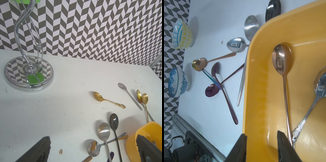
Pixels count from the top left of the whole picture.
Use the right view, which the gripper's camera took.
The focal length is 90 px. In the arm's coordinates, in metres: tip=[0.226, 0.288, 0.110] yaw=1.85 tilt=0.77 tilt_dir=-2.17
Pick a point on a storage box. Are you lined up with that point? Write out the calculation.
Storage box: pixel (264, 98)
Going straight down, the gripper lands at: (283, 117)
Gap right in the picture ≈ -0.036 m
Gap up in the picture ≈ 0.034 m
Picture right, in the arm's axes = (cos(yaw), sin(yaw)) = (cos(1.85), sin(1.85)) = (-0.276, 0.961)
Picture up, in the arm's axes = (-sin(yaw), cos(yaw)) = (-0.961, -0.276)
Move = gap right × picture right + gap up × picture up = -0.036 × (-0.276, 0.961) + 0.034 × (-0.961, -0.276) = (-0.023, -0.044) m
New position = tip + move = (0.226, 0.288) + (-0.023, -0.044) = (0.203, 0.244) m
Length of the move = √((-0.023)² + (-0.044)²) = 0.050 m
Lined up (within 0.02 m)? 0.050 ≥ 0.02, so no
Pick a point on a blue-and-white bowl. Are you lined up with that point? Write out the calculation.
Blue-and-white bowl: pixel (178, 82)
Going straight down, the gripper lands at: (283, 117)
Gap right in the picture ≈ -0.397 m
Gap up in the picture ≈ 0.085 m
Picture right, in the arm's axes = (cos(yaw), sin(yaw)) = (cos(1.85), sin(1.85)) = (-0.276, 0.961)
Picture up, in the arm's axes = (-sin(yaw), cos(yaw)) = (-0.961, -0.276)
Move = gap right × picture right + gap up × picture up = -0.397 × (-0.276, 0.961) + 0.085 × (-0.961, -0.276) = (0.028, -0.405) m
New position = tip + move = (0.226, 0.288) + (0.028, -0.405) = (0.254, -0.117) m
Length of the move = √(0.028² + (-0.405)²) = 0.406 m
Lined up (within 0.02 m)? 0.406 ≥ 0.02, so no
